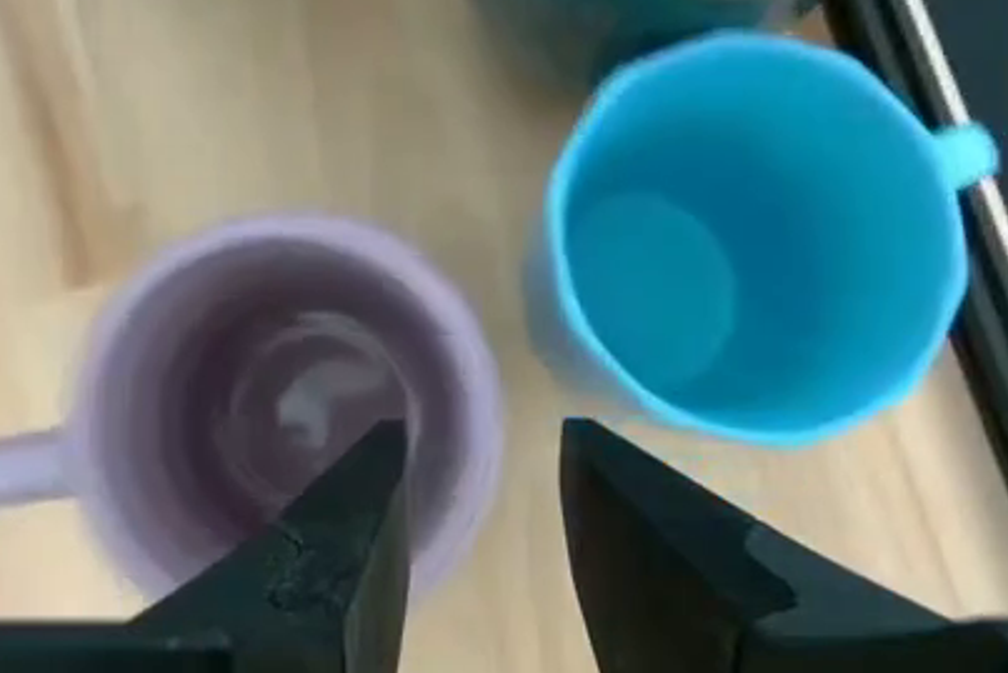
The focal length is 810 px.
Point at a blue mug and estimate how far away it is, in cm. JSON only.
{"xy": [781, 356], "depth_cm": 20.9}
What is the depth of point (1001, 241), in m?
0.280
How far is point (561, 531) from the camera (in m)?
0.256
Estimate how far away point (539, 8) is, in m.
0.193
